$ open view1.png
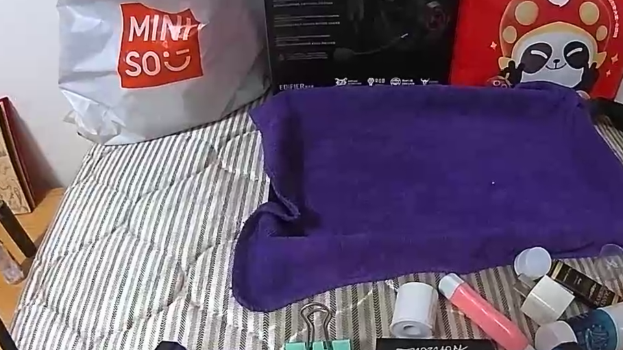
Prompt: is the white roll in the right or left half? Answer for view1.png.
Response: right

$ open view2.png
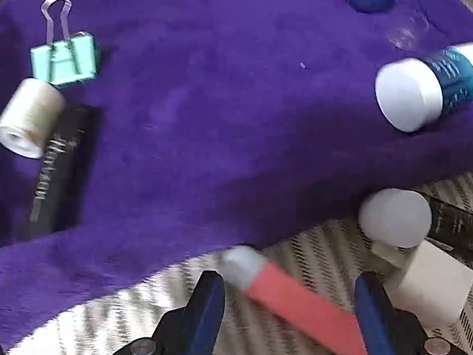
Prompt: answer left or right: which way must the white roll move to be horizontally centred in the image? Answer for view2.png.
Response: right

